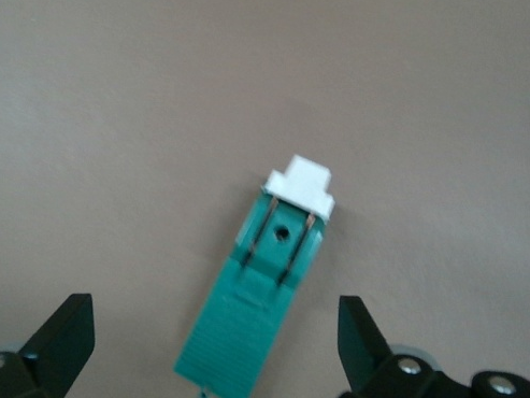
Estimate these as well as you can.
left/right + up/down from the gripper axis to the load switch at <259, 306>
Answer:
Right: 0.020 m; down: 0.022 m
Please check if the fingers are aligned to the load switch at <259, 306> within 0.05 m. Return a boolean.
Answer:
True
